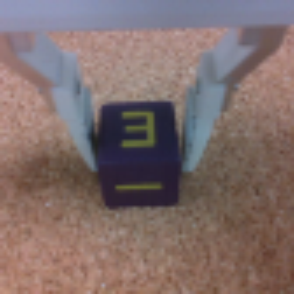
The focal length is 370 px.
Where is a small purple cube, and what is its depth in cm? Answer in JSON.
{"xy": [138, 159], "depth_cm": 14.9}
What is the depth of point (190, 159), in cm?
17.5
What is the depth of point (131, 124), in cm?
16.1
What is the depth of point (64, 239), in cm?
16.5
